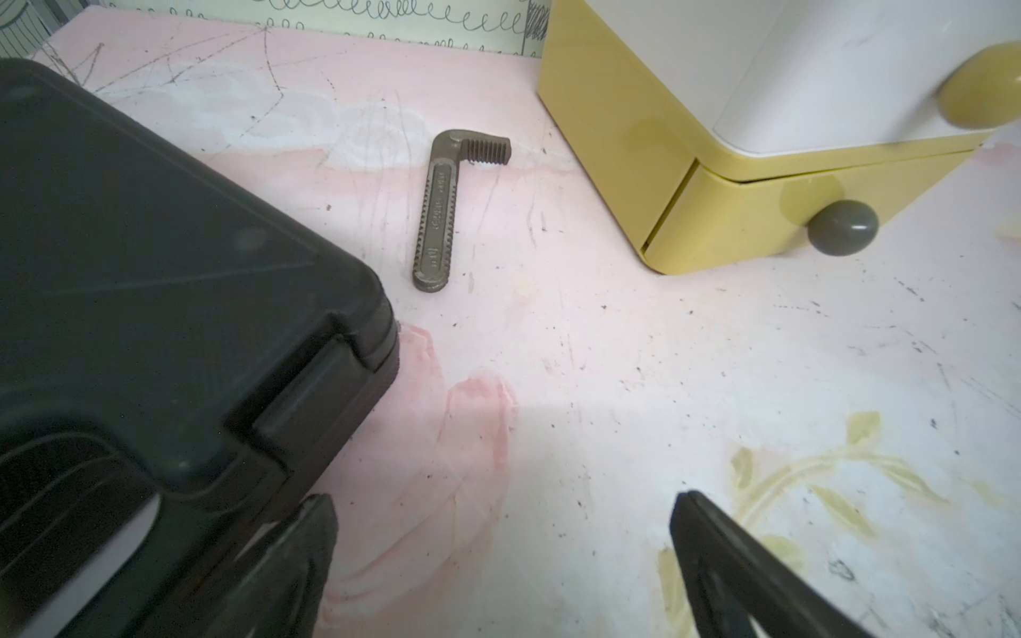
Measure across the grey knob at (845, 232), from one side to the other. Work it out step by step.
True size ≈ 2.7 cm
Opposite edges: (831, 203), (855, 252)
Size in pixels = √((855 - 831)² + (252 - 203)²) = 55 px
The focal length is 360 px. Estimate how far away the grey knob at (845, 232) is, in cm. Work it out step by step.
Depth = focal length · true size / size in pixels = 360 · 2.7 / 55 = 17.7 cm
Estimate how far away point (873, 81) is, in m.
0.129
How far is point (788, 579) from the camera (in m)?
0.065
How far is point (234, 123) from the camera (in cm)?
23.2
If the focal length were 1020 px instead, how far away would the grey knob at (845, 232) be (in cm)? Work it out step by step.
Depth = focal length · true size / size in pixels = 1020 · 2.7 / 55 = 50.1 cm
